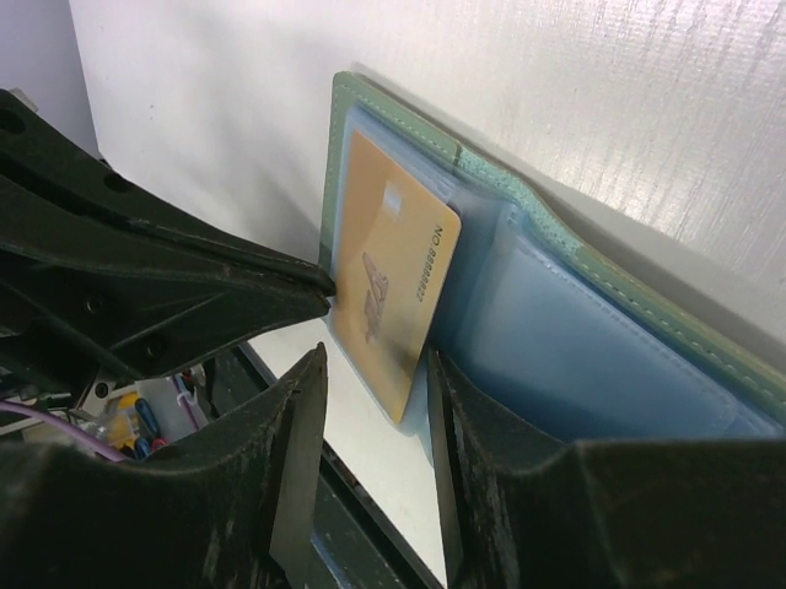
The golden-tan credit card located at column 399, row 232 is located four centimetres from the end effector's fingertips.
